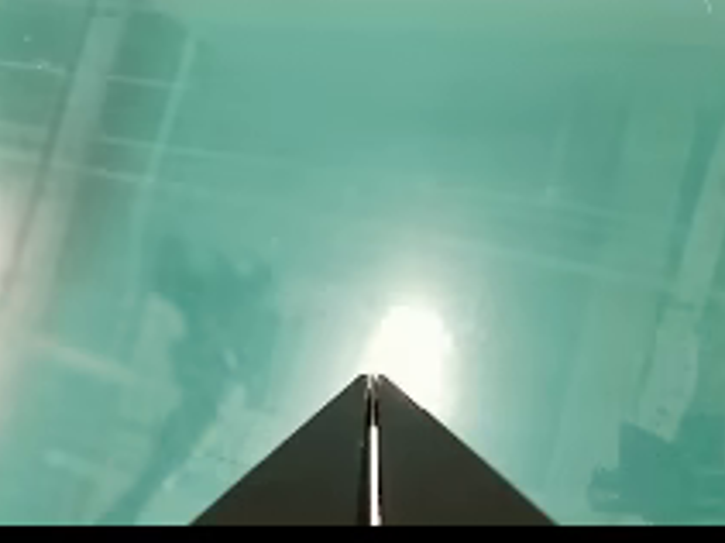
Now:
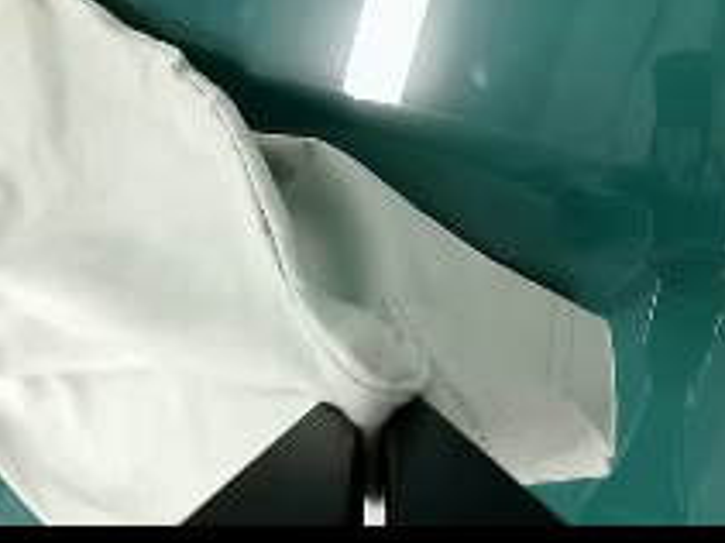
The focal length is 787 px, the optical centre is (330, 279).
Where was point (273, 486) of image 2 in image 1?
on the gripper
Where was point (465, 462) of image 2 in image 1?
on the gripper
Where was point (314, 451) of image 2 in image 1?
on the gripper
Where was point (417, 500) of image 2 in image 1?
on the gripper
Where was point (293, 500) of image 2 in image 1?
on the gripper
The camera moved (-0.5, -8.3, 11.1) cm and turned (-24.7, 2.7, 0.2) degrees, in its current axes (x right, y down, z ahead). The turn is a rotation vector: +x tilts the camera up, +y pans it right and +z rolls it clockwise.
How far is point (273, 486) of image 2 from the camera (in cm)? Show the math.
Same point in image 1: it moves with the camera, so can't triangulate
Depth by eye ~ 11.5 cm
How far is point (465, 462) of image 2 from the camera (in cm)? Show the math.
Same point in image 1: it moves with the camera, so can't triangulate
Depth by eye ~ 12.1 cm
